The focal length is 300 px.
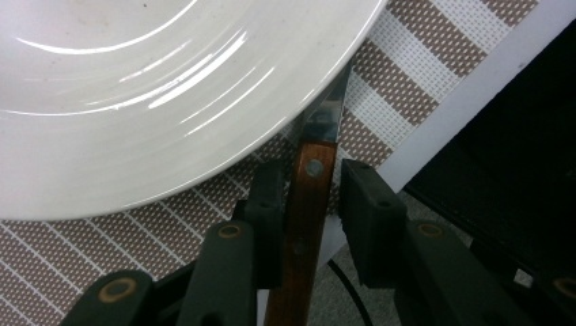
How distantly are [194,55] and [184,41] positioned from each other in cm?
1.0

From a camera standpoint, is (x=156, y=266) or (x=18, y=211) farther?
(x=156, y=266)

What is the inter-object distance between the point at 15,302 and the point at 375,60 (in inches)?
6.58

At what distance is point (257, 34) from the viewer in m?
0.08

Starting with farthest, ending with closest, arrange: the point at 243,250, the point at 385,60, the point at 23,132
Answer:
the point at 385,60 → the point at 23,132 → the point at 243,250

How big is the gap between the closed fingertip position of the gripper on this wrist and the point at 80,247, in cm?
9.4

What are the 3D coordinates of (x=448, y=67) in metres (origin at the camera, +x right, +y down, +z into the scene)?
(0.056, -0.033, 0.101)

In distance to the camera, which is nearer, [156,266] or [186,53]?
[186,53]

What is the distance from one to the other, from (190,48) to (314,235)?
0.225 ft

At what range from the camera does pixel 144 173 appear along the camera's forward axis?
76mm

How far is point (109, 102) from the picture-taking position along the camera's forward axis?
85 mm

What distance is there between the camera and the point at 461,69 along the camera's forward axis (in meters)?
0.10

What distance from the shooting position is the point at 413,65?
10.1cm

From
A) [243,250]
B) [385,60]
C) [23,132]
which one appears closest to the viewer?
[243,250]

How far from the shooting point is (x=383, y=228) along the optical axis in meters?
0.07

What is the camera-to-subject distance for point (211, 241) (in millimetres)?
63

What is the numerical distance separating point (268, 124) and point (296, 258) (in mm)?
42

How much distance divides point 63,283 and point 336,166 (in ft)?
0.38

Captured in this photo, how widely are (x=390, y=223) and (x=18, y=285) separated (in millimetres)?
144

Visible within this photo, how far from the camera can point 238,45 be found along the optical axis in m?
0.08

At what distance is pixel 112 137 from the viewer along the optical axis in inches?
3.12

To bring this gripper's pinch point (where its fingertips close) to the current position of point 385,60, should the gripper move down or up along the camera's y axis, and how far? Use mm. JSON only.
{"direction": "up", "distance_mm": 42}

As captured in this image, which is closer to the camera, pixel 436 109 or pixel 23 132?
pixel 23 132

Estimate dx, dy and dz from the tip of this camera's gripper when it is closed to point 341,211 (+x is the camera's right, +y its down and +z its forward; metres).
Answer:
(0.006, 0.008, -0.021)

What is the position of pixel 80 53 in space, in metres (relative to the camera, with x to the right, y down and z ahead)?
(-0.068, -0.036, 0.096)

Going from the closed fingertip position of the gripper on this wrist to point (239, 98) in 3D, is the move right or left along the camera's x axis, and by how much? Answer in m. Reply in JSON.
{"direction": "left", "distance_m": 0.023}

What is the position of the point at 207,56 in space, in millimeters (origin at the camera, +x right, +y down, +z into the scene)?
(-23, -31, 85)
